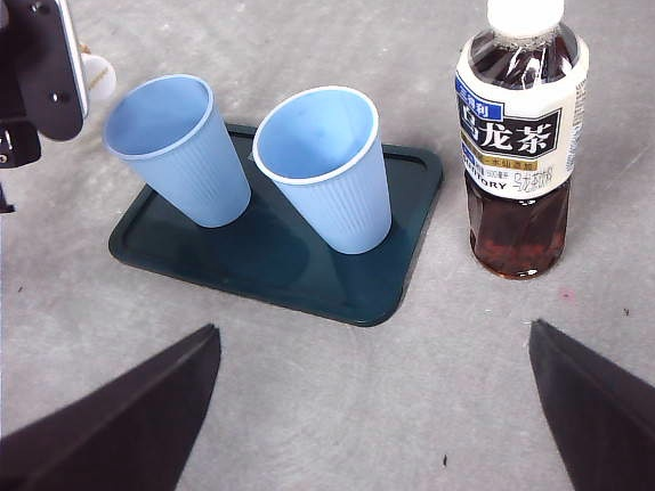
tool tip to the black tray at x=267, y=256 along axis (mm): 267
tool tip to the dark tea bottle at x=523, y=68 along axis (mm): 126
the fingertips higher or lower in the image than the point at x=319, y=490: higher
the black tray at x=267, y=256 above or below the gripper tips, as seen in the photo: above
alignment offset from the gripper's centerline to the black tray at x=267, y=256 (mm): 86 to the left; 107 down
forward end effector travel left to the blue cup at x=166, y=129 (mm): 304
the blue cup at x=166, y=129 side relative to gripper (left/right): left
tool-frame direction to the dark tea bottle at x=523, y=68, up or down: up
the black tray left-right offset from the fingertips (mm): 86 to the left
